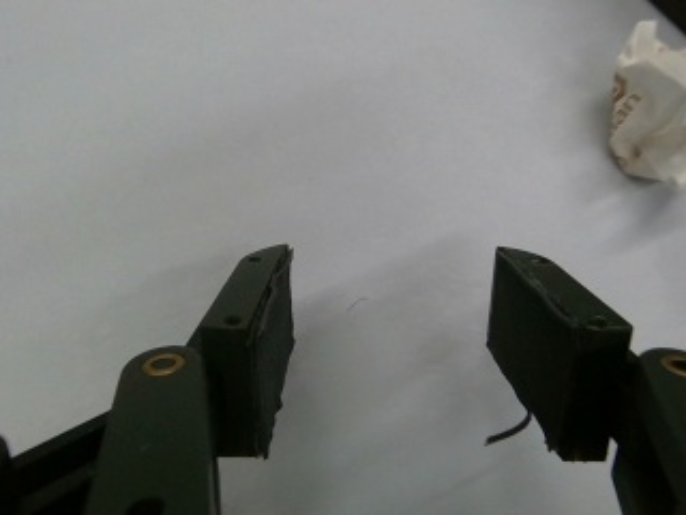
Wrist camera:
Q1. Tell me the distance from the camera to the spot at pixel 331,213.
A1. 13.2 cm, roughly.

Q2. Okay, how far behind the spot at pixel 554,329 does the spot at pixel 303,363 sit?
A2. The spot at pixel 303,363 is farther by 4.4 cm.

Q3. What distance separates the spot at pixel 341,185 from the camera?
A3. 13.5 cm or so.

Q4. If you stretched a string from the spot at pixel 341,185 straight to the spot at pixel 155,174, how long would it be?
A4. Roughly 5.4 cm.

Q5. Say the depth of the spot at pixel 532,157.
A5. 13.9 cm or so.

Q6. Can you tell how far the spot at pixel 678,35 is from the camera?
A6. 15.7 cm.

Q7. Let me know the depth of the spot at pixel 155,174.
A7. About 13.5 cm from the camera.

